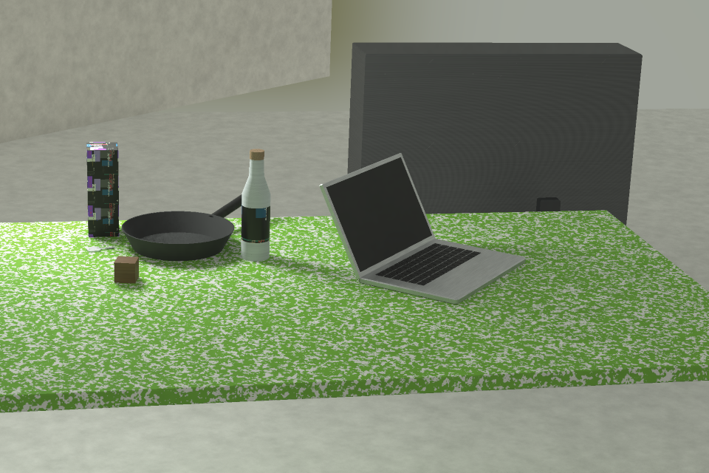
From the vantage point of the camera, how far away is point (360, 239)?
3055mm

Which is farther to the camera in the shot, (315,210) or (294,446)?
(315,210)

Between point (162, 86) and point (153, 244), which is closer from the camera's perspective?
point (153, 244)

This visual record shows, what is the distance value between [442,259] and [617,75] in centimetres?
167.5

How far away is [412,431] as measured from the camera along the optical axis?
4097 millimetres

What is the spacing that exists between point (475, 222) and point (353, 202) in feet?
1.56

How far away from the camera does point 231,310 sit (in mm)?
2842

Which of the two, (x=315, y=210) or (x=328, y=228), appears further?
(x=315, y=210)

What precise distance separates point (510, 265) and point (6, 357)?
1.09 m

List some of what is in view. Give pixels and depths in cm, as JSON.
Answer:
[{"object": "pan", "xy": [181, 233], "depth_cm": 327.9}, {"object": "laptop", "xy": [405, 238], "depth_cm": 319.1}]

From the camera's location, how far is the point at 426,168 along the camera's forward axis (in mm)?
4570

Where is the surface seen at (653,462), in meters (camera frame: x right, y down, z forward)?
(0.793, 0.599, 3.966)

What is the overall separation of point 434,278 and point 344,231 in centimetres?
20.6

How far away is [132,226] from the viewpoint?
322.5 cm

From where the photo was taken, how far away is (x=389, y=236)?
314.6 cm

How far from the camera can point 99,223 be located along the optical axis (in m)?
3.24

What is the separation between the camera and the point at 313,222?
341.0 cm

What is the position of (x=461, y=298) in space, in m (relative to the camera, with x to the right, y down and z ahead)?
(0.211, 0.122, 2.930)
